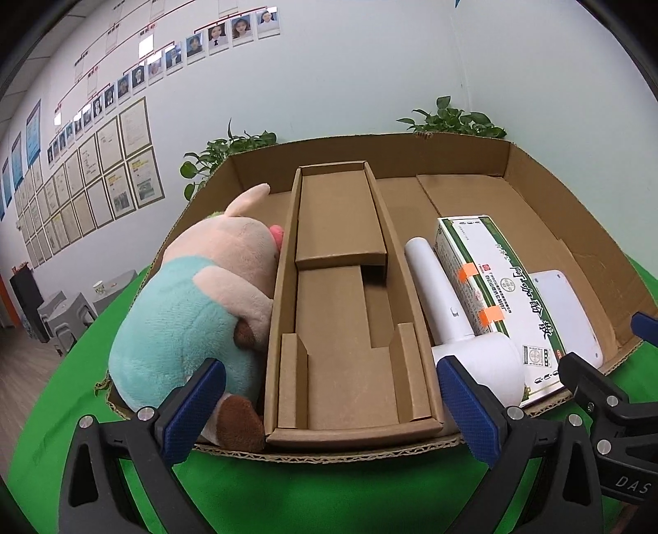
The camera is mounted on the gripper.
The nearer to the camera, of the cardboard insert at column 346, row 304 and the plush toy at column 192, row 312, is the plush toy.
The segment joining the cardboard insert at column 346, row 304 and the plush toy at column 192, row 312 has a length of nine centimetres.
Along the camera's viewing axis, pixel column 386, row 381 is twelve centimetres out.
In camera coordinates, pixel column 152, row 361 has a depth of nine centimetres.
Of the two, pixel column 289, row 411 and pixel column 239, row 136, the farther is pixel column 239, row 136.
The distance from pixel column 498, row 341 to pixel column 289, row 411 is twelve centimetres.
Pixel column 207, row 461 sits fourteen centimetres from the camera.
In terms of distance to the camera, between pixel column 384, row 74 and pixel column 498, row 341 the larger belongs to pixel column 384, row 74.
